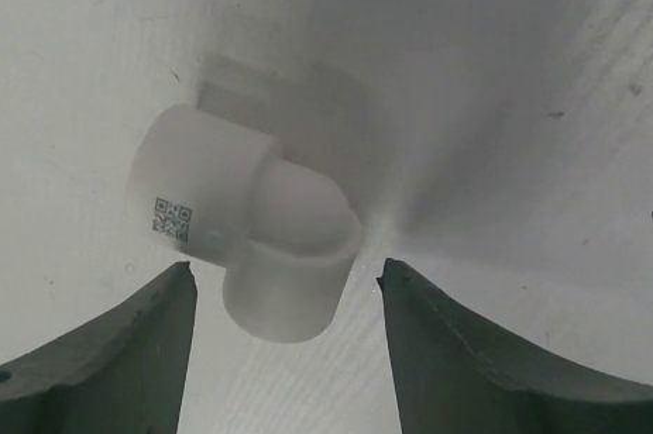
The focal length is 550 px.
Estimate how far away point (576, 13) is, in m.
0.116
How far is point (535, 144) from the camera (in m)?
0.133
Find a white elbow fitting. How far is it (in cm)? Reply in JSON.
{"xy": [215, 192], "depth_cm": 12.9}
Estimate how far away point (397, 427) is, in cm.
19.8
